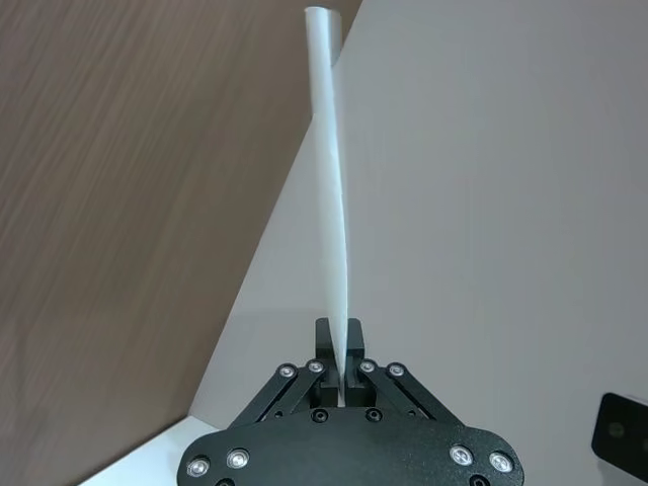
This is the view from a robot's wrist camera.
Of the surface at x=132, y=417 and the surface at x=475, y=177, the one sitting further away is the surface at x=475, y=177.
Relative to the camera, the surface at x=165, y=224 sits at a depth of 16.1 in.
Looking at the surface at x=575, y=284 and the surface at x=29, y=465, what sits nearer the lens is the surface at x=29, y=465.
A straight line from the surface at x=29, y=465 to the surface at x=132, y=417 would be 6.5 in long.
